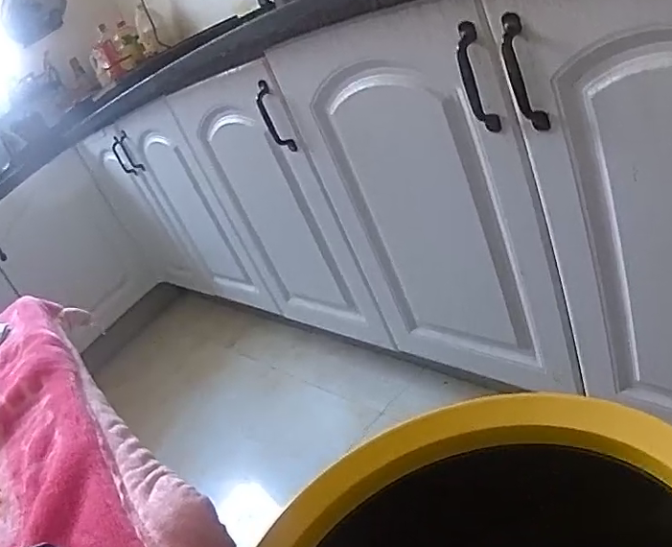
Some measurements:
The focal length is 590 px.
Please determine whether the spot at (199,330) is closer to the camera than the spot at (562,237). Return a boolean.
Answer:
false
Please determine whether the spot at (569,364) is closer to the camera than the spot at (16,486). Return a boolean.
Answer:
false
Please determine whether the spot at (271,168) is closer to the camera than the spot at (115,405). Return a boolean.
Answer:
true
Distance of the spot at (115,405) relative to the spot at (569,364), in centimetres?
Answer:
138.4
